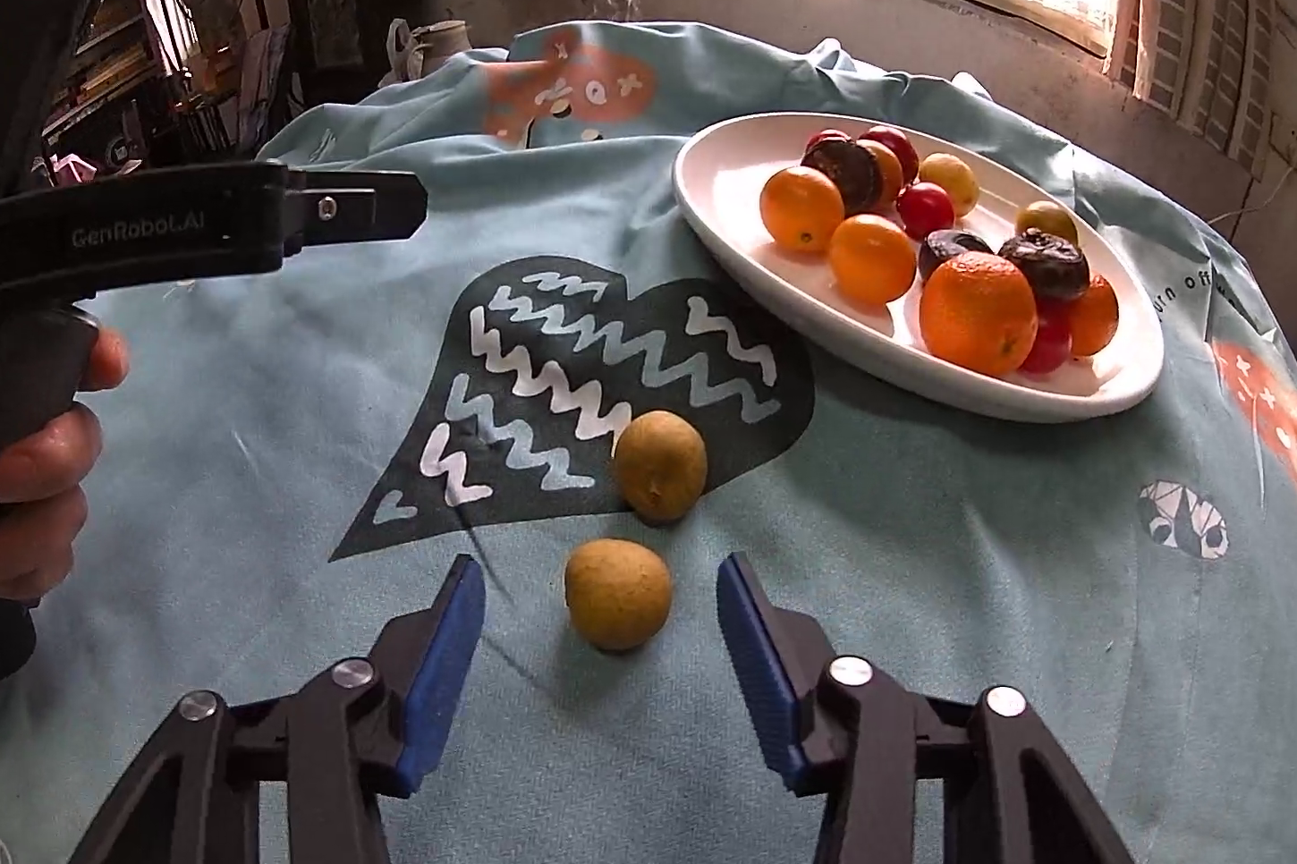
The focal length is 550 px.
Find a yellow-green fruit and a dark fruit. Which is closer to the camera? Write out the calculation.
Yellow-green fruit: pixel (617, 584), depth ~ 11.9 cm
Dark fruit: pixel (851, 164), depth ~ 21.7 cm
Depths: 11.9 < 21.7
Closer to the camera: yellow-green fruit
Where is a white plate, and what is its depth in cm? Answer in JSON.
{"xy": [722, 168], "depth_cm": 25.4}
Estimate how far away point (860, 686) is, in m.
0.069
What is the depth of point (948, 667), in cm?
11.0
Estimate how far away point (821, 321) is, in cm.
15.3
